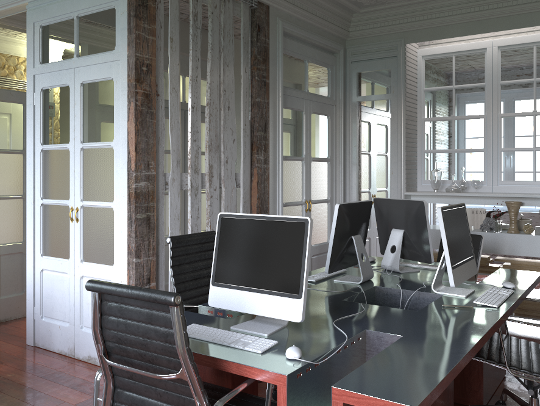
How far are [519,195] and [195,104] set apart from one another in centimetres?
295

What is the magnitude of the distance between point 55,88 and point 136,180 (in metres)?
1.43

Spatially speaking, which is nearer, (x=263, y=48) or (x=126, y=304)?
(x=126, y=304)

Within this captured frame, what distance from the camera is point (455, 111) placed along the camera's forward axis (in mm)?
5349

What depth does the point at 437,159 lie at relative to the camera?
5477 mm

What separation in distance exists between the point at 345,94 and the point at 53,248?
3.20 metres

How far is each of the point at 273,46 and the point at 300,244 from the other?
2716 mm

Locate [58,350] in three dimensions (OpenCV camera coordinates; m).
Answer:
(-1.63, 1.13, 4.23)

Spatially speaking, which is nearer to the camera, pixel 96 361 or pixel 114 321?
pixel 114 321

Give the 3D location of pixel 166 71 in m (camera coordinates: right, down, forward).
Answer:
(-1.09, -1.39, 5.61)

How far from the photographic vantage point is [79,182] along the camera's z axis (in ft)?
13.2

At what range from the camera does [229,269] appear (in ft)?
7.81

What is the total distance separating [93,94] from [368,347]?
2.72m

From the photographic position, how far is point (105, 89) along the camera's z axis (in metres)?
3.83

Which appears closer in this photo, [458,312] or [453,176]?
[458,312]

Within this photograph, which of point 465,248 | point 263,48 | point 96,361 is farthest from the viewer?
point 263,48

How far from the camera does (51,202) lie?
422cm

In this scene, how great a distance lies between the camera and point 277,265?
2247mm

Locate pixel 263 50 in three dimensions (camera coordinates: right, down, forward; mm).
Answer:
(-52, -1247, 4356)

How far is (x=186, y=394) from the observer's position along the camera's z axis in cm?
182

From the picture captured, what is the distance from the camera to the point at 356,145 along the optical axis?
558cm

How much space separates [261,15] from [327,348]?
3.07 m

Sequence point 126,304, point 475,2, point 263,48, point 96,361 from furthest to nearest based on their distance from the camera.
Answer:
point 475,2 → point 263,48 → point 96,361 → point 126,304
